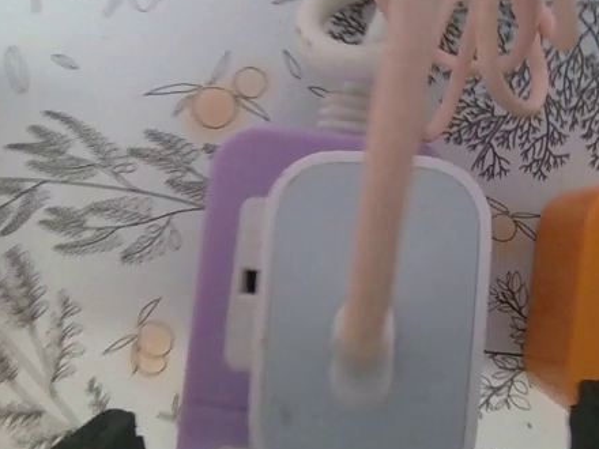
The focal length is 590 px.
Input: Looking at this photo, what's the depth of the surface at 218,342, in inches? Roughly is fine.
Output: ~5 inches.
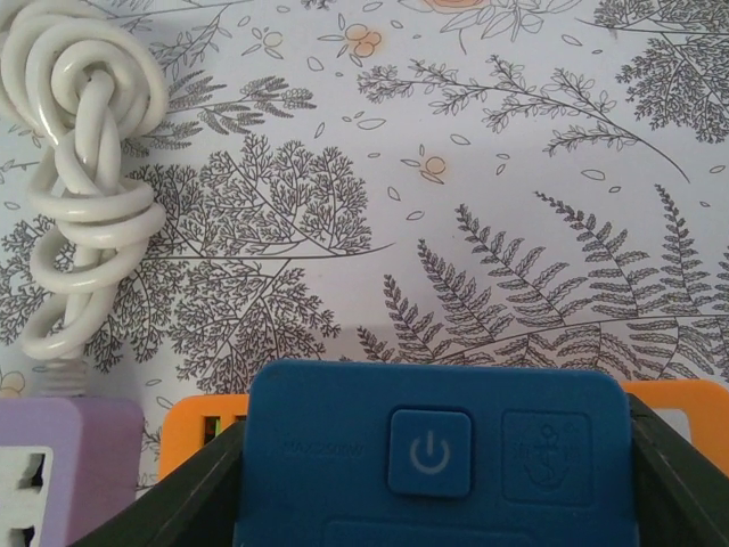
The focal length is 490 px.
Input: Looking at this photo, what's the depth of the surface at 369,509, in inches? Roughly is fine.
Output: ~3 inches.
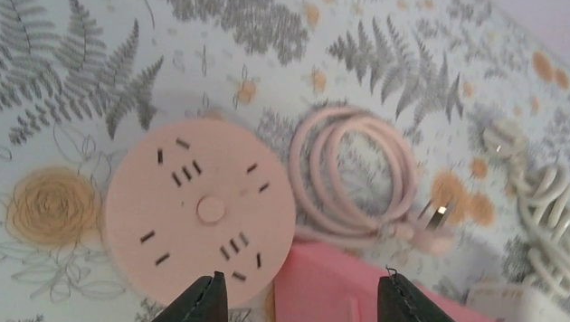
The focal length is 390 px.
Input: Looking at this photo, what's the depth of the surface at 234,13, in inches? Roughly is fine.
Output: ~11 inches.
